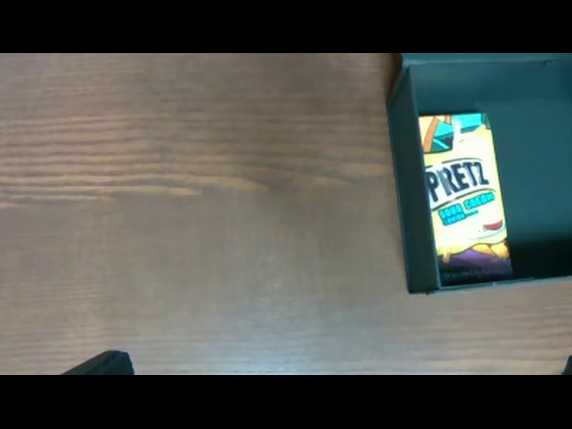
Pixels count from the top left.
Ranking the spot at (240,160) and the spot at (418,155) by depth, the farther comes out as the spot at (240,160).
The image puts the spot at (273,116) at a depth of 44.0 centimetres.
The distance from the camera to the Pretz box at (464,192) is 38.5 centimetres.
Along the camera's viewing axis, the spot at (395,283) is 40.8 centimetres out.
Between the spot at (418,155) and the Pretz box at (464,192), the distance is 6.1 centimetres.
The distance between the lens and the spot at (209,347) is 40.4 centimetres.
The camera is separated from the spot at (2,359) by 40.8 centimetres.
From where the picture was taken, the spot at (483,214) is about 38.1 centimetres away.
